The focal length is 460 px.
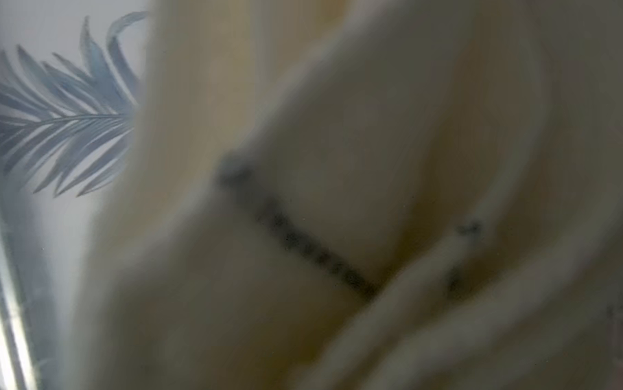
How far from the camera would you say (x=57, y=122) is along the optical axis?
585mm

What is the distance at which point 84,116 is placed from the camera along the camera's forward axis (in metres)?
0.585

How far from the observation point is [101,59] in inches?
22.56

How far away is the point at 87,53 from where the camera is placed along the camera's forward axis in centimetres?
57.1

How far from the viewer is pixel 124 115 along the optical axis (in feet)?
1.925

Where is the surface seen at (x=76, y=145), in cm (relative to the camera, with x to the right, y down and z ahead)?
(-26.5, -5.5, 59.2)

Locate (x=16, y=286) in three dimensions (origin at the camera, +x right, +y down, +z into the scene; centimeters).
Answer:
(-33.3, 9.7, 60.6)

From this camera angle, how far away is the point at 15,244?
60.1 cm

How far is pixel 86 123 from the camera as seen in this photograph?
58.7 cm

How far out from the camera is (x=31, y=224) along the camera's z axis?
0.603m

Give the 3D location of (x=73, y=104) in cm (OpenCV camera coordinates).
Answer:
(-26.5, -9.8, 58.2)

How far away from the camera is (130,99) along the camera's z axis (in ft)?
1.912
